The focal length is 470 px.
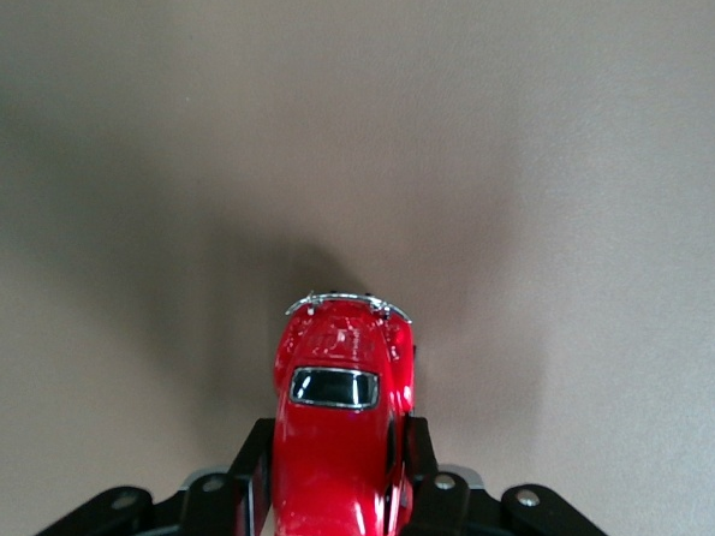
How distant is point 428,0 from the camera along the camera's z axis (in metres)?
0.137

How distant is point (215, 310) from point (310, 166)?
0.063 meters

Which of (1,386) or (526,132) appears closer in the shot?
(526,132)

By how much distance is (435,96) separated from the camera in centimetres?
14.2

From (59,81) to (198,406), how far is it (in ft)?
0.416

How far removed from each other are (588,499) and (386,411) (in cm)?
8.3

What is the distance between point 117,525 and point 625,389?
14.6cm

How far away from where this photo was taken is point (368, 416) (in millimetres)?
130

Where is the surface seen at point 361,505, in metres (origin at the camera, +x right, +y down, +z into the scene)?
(0.001, 0.066, 0.128)

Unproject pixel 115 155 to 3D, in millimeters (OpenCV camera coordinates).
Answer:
(-85, -40, 166)

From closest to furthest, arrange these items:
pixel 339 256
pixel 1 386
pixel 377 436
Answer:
1. pixel 377 436
2. pixel 339 256
3. pixel 1 386

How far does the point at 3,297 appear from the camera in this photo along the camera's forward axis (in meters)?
0.183

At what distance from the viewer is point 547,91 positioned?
135mm

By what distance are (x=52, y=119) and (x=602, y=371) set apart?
0.207m

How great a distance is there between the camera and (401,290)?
154mm

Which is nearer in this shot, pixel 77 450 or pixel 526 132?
pixel 526 132

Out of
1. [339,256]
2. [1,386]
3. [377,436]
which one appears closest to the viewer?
[377,436]

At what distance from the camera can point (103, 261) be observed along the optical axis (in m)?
0.175

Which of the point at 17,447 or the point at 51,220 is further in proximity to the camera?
the point at 17,447

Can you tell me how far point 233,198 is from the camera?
0.160 meters

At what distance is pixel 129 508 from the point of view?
0.106 metres

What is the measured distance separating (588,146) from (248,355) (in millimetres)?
132

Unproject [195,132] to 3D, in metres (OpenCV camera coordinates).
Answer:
(-0.055, -0.046, 0.159)
